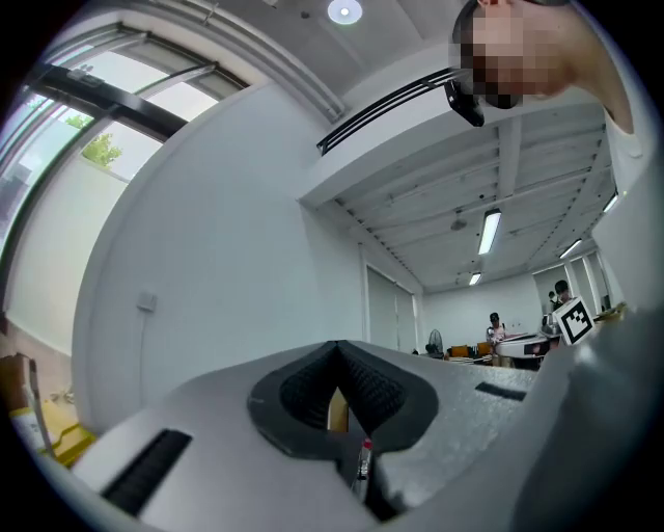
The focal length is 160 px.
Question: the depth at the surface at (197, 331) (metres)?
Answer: The surface at (197, 331) appears at a camera distance of 0.63 m.

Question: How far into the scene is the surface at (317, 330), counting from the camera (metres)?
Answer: Looking through the camera, the surface at (317, 330) is about 1.27 m away.

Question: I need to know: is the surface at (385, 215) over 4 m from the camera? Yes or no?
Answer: No.

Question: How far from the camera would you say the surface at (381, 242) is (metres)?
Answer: The depth of the surface at (381, 242) is 2.64 m.

